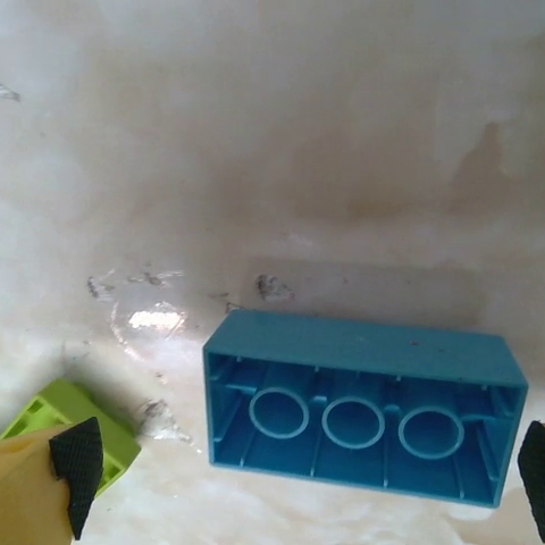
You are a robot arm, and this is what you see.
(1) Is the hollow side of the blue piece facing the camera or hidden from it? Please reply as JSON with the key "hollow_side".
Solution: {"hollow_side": "facing the camera"}
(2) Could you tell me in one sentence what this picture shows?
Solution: A blue toy building brick lies on a shiny, scuffed beige surface, with part of a green block at the lower left and gripper fingertips at the edges.
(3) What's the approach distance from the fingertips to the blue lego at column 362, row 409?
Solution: Approx. 8 mm.
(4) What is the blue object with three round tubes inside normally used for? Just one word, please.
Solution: Building
